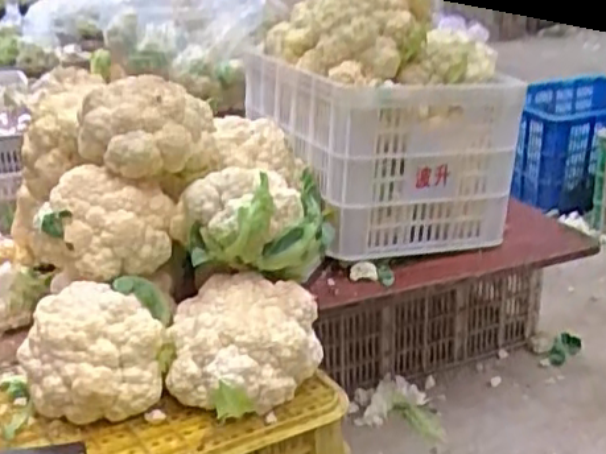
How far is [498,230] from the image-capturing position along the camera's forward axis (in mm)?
1518

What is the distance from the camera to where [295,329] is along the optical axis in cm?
98.9

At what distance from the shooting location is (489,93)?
4.672 feet

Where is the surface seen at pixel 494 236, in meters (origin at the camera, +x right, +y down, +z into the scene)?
(0.359, 0.019, 1.520)

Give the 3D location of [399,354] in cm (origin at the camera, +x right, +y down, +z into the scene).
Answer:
(19.2, 25.5, 161.6)

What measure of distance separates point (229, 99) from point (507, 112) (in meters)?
1.297

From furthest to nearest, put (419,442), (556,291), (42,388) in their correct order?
1. (556,291)
2. (419,442)
3. (42,388)

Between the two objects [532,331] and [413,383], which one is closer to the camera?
[413,383]

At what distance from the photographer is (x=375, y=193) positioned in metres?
1.365

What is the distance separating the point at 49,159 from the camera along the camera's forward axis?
1247 mm

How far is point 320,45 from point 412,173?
0.896ft

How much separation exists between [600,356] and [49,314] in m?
1.229

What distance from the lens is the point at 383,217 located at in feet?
4.580

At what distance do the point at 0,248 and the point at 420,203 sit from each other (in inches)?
28.42

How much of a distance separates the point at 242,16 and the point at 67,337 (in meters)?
1.934

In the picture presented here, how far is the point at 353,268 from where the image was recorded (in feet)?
4.576

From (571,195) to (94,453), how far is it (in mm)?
1923

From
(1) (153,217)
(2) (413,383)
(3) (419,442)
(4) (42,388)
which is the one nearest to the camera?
(4) (42,388)

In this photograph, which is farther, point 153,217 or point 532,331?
point 532,331

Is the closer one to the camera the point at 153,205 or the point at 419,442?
the point at 153,205

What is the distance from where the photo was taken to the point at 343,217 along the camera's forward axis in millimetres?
1356

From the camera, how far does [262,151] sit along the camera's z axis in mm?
1241

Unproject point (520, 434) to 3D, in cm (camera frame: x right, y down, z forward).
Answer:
(38.2, 36.5, 142.4)
